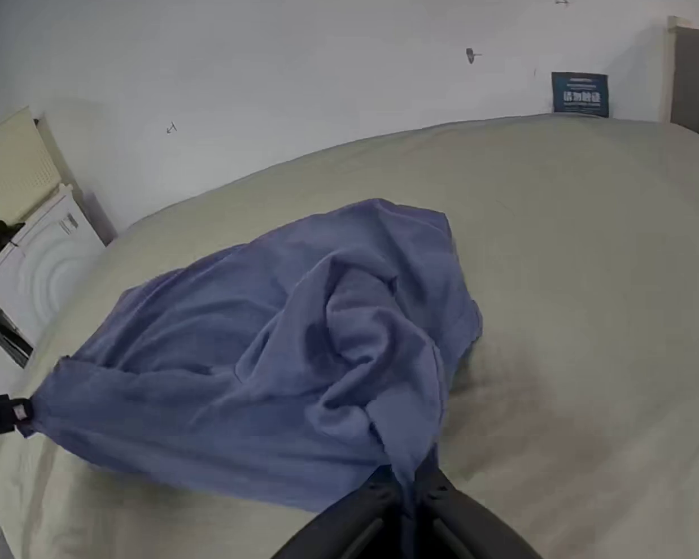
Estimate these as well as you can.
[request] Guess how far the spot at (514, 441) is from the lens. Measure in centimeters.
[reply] 16.6 cm.
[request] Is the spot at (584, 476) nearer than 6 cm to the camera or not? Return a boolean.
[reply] False
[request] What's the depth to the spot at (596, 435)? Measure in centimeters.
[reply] 14.4 cm.
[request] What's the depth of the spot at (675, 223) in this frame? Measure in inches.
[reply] 9.6 in.
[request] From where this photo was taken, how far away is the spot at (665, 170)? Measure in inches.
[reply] 13.1 in.
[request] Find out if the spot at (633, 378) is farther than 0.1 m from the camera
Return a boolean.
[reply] True
